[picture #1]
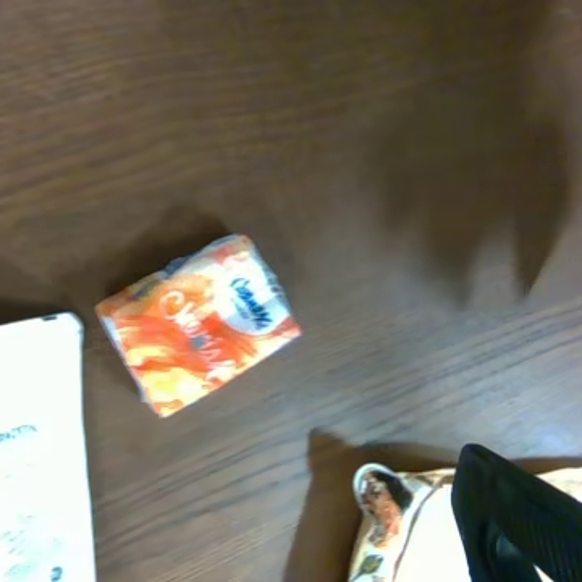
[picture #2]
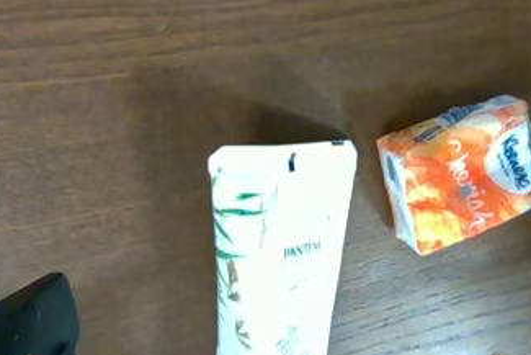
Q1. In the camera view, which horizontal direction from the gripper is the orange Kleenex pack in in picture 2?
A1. Right.

